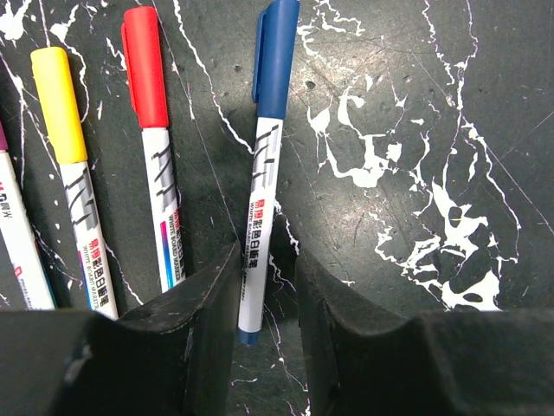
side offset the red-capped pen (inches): 2 left
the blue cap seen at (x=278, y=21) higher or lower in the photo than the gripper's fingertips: higher
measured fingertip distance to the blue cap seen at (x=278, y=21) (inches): 4
